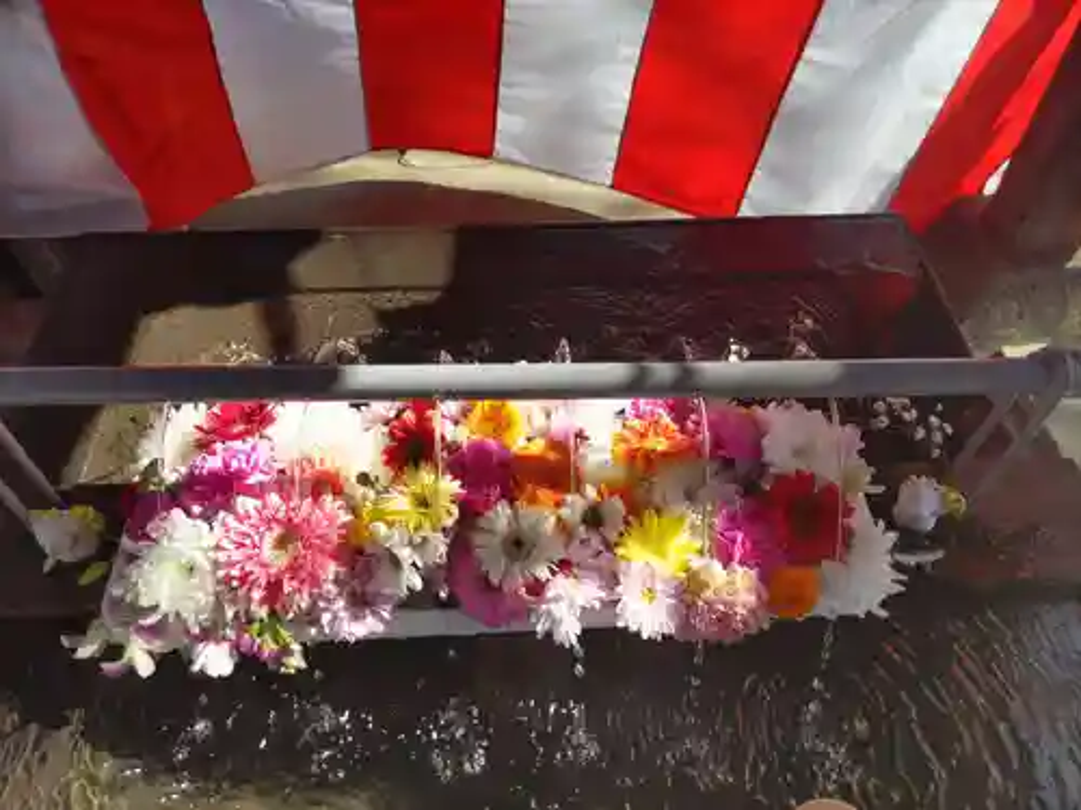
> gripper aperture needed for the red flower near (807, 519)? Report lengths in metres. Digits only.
0.09
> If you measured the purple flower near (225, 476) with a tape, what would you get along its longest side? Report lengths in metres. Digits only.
0.09
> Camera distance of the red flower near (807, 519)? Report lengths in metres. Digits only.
1.71
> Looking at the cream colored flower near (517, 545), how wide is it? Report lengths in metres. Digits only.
0.08
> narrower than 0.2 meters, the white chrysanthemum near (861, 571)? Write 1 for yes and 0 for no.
1
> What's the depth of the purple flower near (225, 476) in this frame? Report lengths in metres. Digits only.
1.70
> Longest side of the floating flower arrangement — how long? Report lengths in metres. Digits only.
0.85
